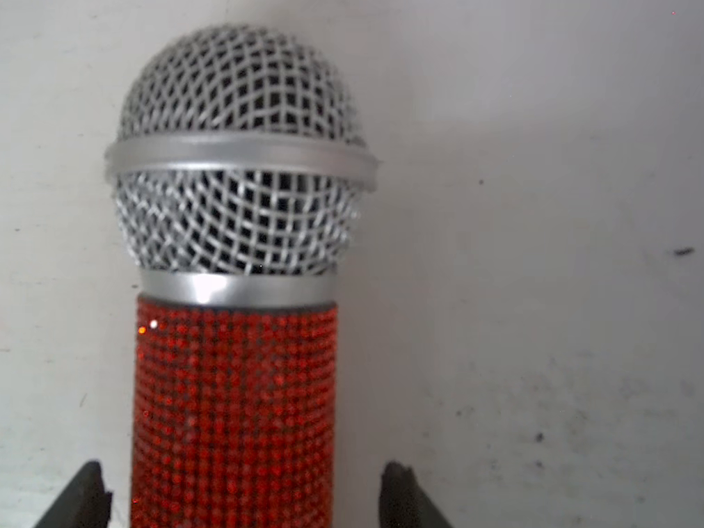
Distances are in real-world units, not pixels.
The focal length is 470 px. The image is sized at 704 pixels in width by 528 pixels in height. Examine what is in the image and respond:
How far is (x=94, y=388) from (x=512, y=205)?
0.112m

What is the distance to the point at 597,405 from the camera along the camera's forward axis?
124 millimetres

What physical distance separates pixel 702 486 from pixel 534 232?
0.201ft

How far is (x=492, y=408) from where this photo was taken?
12.2 centimetres

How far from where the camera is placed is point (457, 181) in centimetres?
12.0

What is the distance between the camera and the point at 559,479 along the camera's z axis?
0.407ft

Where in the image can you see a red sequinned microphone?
(234,373)

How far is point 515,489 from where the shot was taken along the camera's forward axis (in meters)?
0.123

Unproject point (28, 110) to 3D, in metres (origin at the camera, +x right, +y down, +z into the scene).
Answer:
(-0.088, -0.039, 0.110)

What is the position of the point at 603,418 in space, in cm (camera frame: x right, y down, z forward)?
(5.4, 3.1, 12.5)

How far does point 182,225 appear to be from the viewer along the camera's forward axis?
0.072 meters

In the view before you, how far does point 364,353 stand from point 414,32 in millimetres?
74

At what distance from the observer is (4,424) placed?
0.364ft

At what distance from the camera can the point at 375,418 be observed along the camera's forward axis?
0.120 metres

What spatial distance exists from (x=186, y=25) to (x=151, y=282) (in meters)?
0.073
